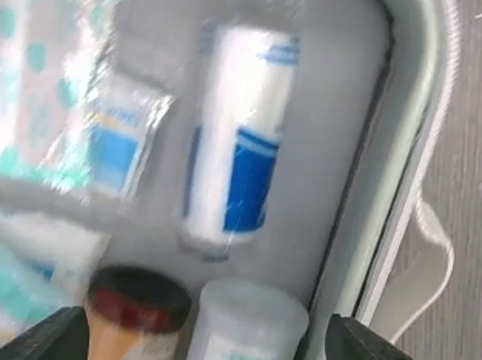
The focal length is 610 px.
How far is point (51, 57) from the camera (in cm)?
24.4
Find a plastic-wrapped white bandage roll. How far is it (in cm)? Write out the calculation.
Position in the image: (254, 59)
Opposite edges: (214, 253), (260, 28)
Size in pixels = √((260 - 214)² + (253 - 28)²) = 230 px
Real size ≈ 8.7 cm
Distance from the camera = focal length × real size / size in pixels = 610 × 8.7 / 230 = 23.1 cm
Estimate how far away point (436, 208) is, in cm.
25.6
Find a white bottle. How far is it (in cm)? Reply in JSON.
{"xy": [251, 326], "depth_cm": 23.3}
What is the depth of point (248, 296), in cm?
25.2
